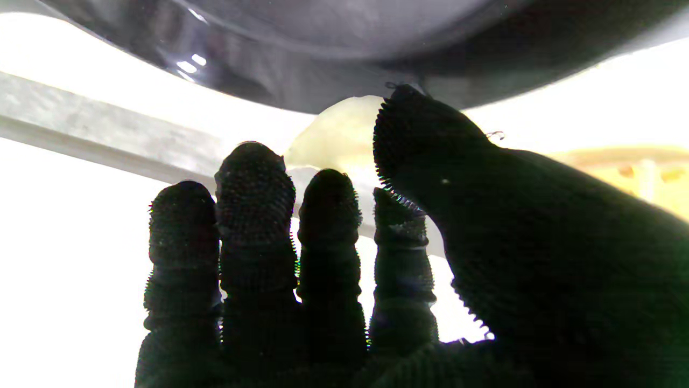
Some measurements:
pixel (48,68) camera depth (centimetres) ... 27.3
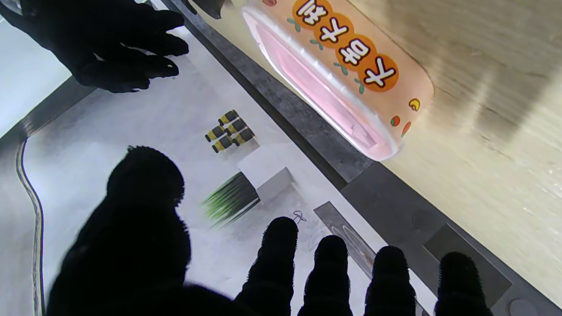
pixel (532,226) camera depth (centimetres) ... 24.0
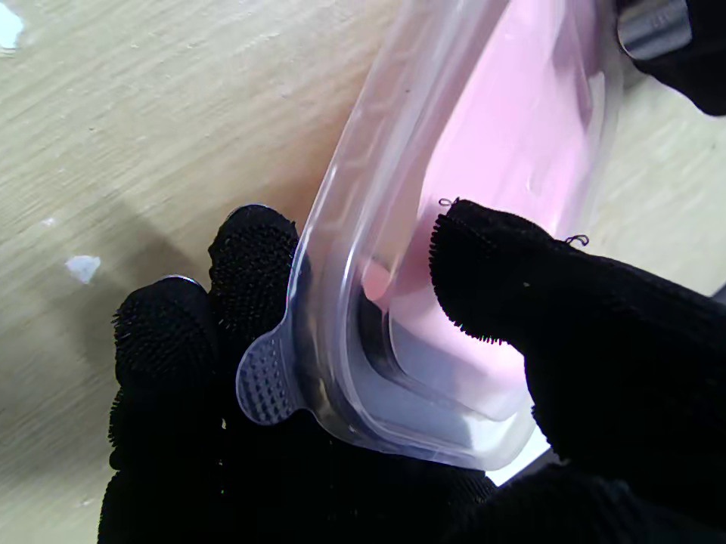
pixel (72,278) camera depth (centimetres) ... 11.5
